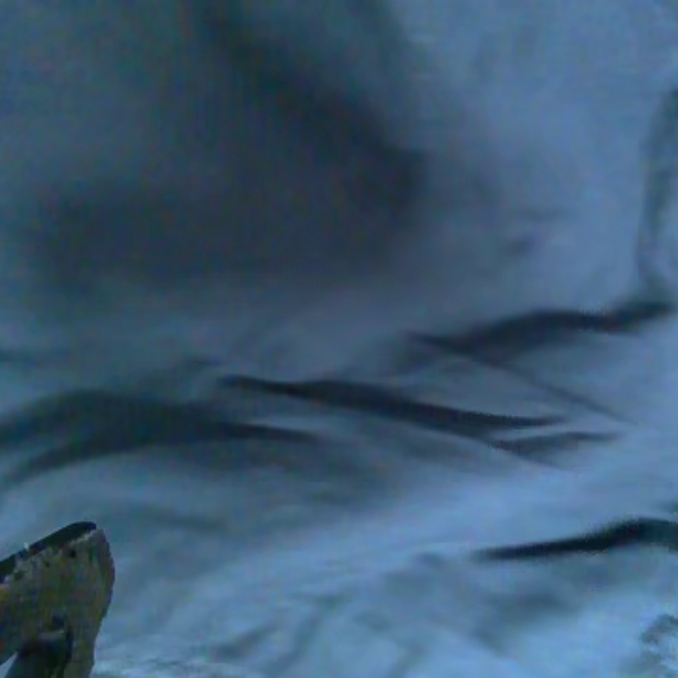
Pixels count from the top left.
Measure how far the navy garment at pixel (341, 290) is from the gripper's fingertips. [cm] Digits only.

10.9

